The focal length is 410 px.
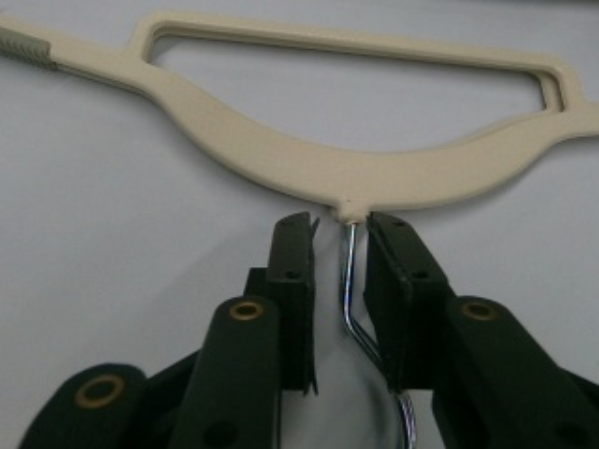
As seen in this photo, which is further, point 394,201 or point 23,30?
point 23,30

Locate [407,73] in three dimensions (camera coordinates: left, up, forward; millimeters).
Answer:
(-39, 55, 148)

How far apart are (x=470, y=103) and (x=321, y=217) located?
0.072m

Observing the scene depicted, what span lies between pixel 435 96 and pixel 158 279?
0.363 ft

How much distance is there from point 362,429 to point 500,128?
0.346 ft

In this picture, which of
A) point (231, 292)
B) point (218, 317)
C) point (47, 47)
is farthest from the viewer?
point (47, 47)

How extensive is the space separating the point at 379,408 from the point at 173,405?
54mm

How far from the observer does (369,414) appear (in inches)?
3.82

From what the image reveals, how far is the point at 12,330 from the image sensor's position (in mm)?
100

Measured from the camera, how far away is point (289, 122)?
134mm

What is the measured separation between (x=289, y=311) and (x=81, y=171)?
8.6 cm

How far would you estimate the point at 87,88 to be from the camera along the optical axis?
5.32 inches

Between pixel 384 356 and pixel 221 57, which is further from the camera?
pixel 221 57

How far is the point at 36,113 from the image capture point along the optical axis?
130 mm

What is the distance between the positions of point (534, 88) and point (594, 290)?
7.7cm

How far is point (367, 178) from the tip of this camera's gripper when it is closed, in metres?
0.024

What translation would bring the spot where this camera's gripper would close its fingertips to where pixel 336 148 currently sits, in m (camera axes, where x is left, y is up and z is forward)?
(-0.002, 0.032, 0.017)

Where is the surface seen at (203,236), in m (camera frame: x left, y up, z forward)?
(0.027, -0.003, 0.115)

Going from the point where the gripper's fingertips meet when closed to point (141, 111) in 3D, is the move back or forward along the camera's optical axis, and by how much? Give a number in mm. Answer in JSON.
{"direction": "forward", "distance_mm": 19}

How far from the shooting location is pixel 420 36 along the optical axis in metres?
0.157

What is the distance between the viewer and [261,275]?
0.278 feet

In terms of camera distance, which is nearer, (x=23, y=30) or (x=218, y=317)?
(x=218, y=317)

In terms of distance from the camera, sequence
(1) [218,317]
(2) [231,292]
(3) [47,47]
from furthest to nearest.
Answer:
(3) [47,47], (2) [231,292], (1) [218,317]

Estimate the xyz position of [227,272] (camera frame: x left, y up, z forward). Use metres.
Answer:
(0.020, -0.013, 0.110)

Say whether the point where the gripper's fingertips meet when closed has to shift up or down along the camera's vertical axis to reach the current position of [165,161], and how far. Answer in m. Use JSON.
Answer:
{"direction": "up", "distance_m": 0.027}

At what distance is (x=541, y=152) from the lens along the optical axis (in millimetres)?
133

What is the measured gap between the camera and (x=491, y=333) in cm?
6.3
